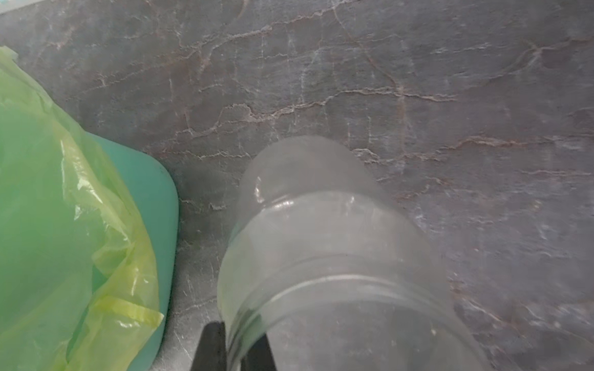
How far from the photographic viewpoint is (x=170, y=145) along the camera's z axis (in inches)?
11.76

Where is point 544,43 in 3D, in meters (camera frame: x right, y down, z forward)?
(0.133, -0.075, 0.218)

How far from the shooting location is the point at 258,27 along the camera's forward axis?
0.923 feet

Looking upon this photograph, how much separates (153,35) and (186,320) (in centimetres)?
25.7

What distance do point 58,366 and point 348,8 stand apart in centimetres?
27.4

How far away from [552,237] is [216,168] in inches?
8.20

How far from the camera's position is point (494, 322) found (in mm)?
211

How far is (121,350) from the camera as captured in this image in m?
0.189

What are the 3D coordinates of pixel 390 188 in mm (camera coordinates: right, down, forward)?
(55, 0, 234)

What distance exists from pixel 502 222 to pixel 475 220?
0.012 meters

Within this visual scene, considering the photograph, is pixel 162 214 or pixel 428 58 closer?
pixel 428 58

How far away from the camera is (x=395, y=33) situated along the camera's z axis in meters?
0.244

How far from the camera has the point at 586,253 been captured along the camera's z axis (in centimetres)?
20.3

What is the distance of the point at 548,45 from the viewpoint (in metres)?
0.217

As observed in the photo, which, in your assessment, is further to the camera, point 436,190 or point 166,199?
point 166,199

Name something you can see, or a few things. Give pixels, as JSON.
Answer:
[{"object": "held jar", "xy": [353, 282]}]

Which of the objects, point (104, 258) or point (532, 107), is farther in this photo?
point (532, 107)

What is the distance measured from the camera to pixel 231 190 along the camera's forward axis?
0.890 feet
